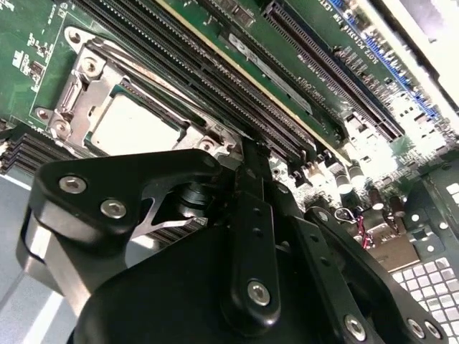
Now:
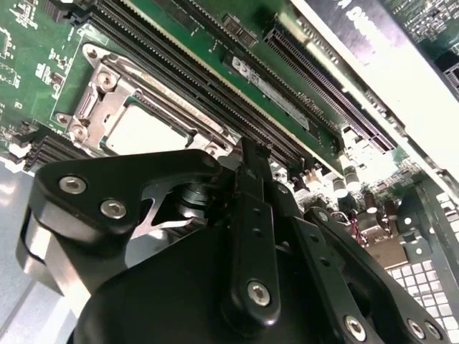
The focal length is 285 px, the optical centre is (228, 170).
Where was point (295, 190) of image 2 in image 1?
[297, 185]
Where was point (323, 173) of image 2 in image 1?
[328, 164]
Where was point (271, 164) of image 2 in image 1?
[270, 159]
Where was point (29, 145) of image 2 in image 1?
[5, 143]
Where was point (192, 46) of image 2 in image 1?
[186, 15]
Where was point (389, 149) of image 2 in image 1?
[396, 136]
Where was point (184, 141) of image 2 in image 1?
[176, 135]
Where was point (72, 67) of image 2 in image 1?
[53, 54]
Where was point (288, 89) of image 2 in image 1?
[288, 73]
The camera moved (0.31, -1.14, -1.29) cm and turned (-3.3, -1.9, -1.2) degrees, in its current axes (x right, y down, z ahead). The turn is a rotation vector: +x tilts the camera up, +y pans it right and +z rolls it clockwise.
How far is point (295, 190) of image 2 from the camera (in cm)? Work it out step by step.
In image 1: (297, 185)
Lens distortion: small
Without the rotation = (297, 185) rotated by (3.3, 1.9, 1.2) degrees = (307, 170)
Parallax in y = 170 - 190 = -20 px
Pixels from centre = 170 - 170 = 0 px
Depth = (focal length × move down - pixels from centre × move ahead) / parallax = (285 × (-1.14) - 0 × (-1.29)) / (-20) = (-324.9 - 0) / (-20) = -324.9 / (-20) = 16.2 cm
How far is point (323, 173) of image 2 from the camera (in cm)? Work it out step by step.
In image 1: (328, 164)
Lens distortion: small
Without the rotation = (328, 164) rotated by (3.3, 1.9, 1.2) degrees = (339, 150)
Parallax in y = 150 - 173 = -23 px
Pixels from centre = 150 - 170 = -20 px
Depth = (focal length × move down - pixels from centre × move ahead) / parallax = (285 × (-1.14) - (-20) × (-1.29)) / (-23) = (-324.9 - 25.8) / (-23) = -350.7 / (-23) = 15.2 cm
